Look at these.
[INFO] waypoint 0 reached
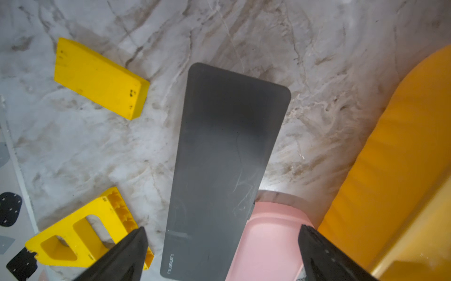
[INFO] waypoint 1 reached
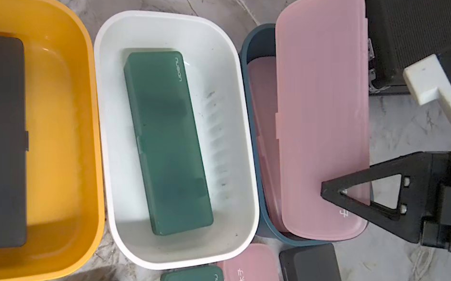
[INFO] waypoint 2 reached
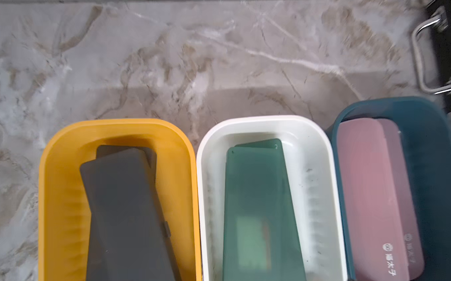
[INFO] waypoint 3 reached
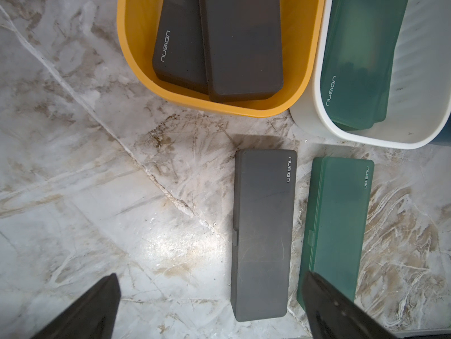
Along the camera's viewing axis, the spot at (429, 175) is 30.9 centimeters out.
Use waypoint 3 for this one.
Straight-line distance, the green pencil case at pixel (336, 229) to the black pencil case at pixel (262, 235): 9.7 centimeters.
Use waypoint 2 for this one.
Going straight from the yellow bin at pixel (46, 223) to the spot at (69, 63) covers 20.4 centimeters.
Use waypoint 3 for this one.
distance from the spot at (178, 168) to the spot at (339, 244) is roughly 21.9 centimeters
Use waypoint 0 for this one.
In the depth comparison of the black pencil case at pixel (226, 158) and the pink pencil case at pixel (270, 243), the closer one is the black pencil case.
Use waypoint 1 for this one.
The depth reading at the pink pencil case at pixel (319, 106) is 34.3 centimeters.
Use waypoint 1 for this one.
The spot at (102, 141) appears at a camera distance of 28.1 centimeters.
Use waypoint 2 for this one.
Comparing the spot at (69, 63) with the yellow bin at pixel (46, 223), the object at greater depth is the spot at (69, 63).
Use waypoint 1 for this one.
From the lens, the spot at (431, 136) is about 64.6 centimeters away.
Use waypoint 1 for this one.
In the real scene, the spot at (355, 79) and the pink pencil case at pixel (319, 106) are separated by 3.4 centimeters, point to point.
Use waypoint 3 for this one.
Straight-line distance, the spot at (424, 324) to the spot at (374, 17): 44.7 centimeters.
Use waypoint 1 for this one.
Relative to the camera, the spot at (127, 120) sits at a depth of 36.4 centimeters.
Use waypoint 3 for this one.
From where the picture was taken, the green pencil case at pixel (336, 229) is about 24.6 centimeters away.
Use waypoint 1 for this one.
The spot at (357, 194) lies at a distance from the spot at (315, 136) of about 6.2 centimeters.
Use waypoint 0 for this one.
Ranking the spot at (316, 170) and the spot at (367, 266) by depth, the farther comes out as the spot at (316, 170).
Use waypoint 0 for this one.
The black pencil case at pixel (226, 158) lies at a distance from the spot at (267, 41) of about 8.6 centimeters.
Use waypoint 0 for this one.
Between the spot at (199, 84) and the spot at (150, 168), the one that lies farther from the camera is the spot at (150, 168).
